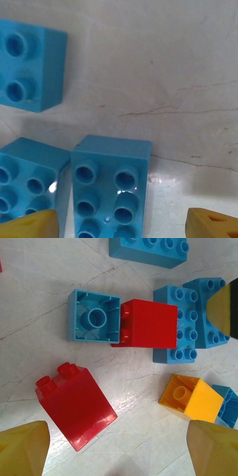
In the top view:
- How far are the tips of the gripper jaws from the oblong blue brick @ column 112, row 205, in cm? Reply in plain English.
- Measured from the fingertips, the oblong blue brick @ column 112, row 205 is 0.8 cm away.
